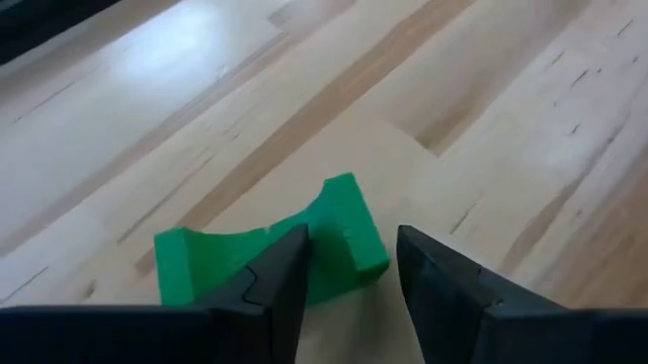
1. gripper to the green arch @ column 223, row 261: go left or go right? Tell me briefly.
I'm going with left.
2. What distance is the green arch @ column 223, row 261 from the camera at? Report lengths in mm. Tell me briefly.
98 mm.
